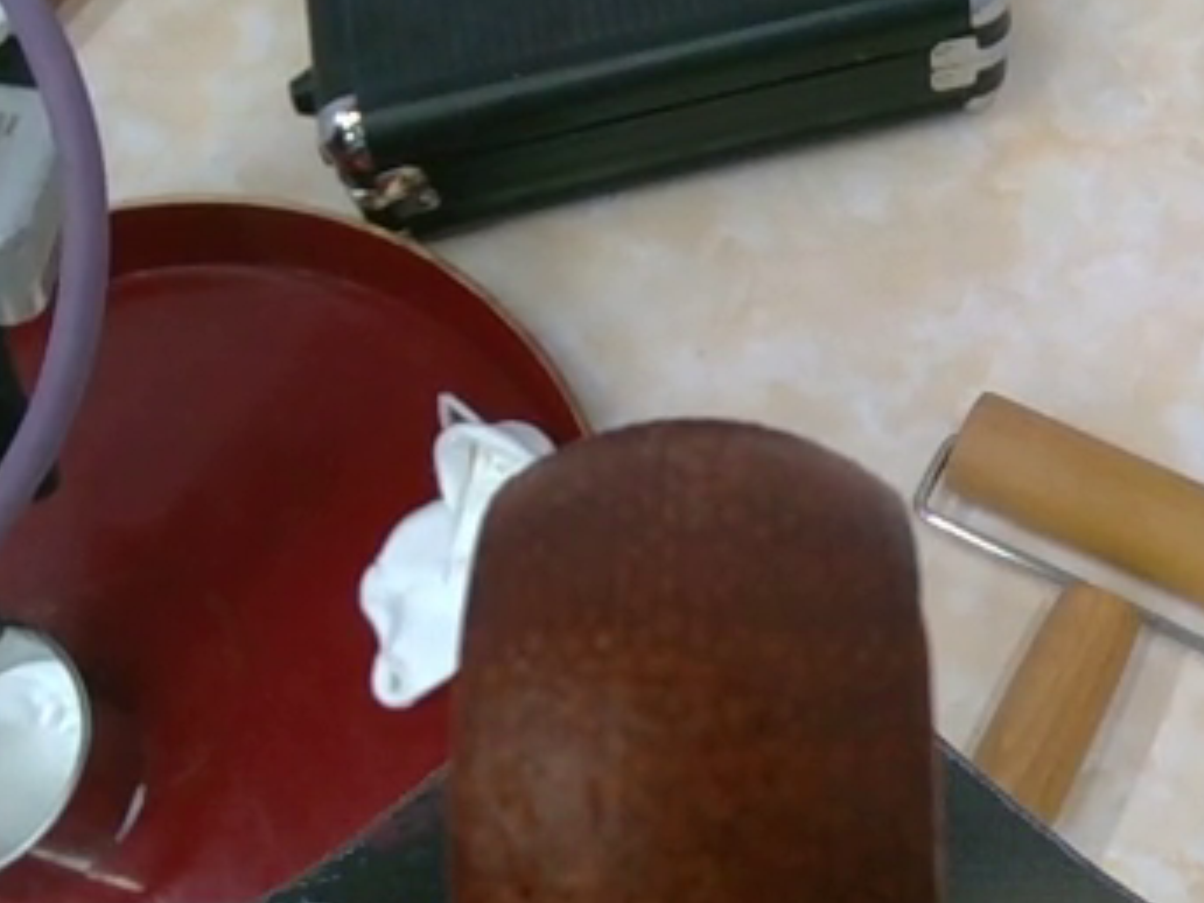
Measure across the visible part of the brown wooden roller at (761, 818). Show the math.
True size ≈ 2.3 cm
Edge pixels: (453, 824), (936, 815)
Apparent size = √((936 − 453)² + (824 − 815)²) = 483 px
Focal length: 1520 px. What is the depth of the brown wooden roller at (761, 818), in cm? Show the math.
Distance = focal length × true size ÷ apparent size = 1520 × 2.3 ÷ 483 = 7.2 cm
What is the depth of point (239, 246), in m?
0.484
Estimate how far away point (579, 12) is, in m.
0.441
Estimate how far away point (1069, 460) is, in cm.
40.8
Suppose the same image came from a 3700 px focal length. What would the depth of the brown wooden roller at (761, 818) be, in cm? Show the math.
Distance = focal length × true size ÷ apparent size = 3700 × 2.3 ÷ 483 = 17.6 cm
